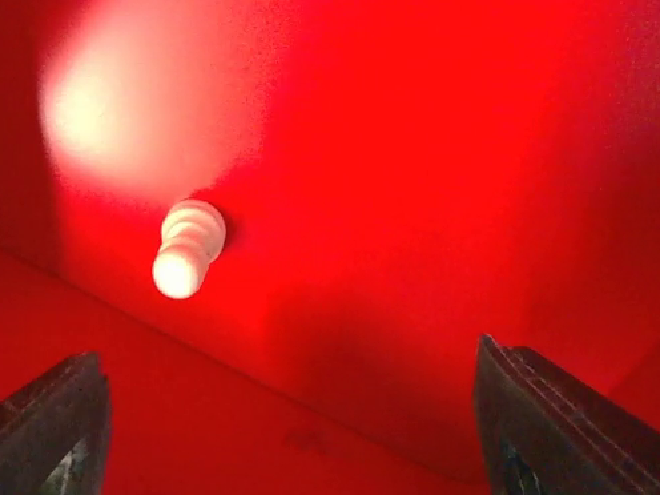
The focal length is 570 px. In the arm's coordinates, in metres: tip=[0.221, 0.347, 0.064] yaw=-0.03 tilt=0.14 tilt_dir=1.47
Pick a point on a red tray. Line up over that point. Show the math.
Red tray: pixel (471, 69)
Where the gripper would land: (304, 251)
Error right in the image ≈ 0.040 m
Error up in the image ≈ 0.045 m
Image right, in the arm's axes = (cos(yaw), sin(yaw)) = (cos(-0.03), sin(-0.03)) = (1.000, -0.030)
Image up, in the arm's axes = (-sin(yaw), cos(yaw)) = (0.030, 1.000)
Move = error right · image right + error up · image up = 0.040 · (1.000, -0.030) + 0.045 · (0.030, 1.000) = (0.041, 0.044) m
New position = tip + move = (0.221, 0.347) + (0.041, 0.044) = (0.262, 0.391) m
Distance to move = √(0.041² + 0.044²) = 0.060 m
Already lined up (within 0.02 m)? 0.060 ≥ 0.02, so no
